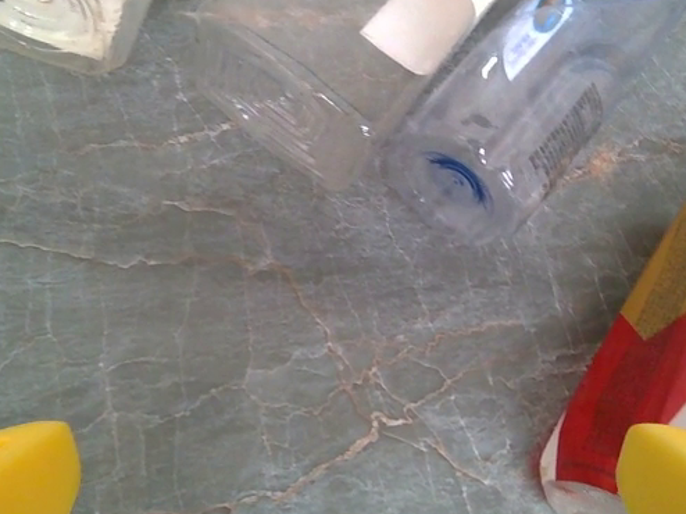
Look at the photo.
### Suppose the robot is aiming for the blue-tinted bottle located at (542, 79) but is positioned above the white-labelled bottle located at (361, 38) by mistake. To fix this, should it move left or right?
right

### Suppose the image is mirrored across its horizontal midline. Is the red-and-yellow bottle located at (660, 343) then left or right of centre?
right

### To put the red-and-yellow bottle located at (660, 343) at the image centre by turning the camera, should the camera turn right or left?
right

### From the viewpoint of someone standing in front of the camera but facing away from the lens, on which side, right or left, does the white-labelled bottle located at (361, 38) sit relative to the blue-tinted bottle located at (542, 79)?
left

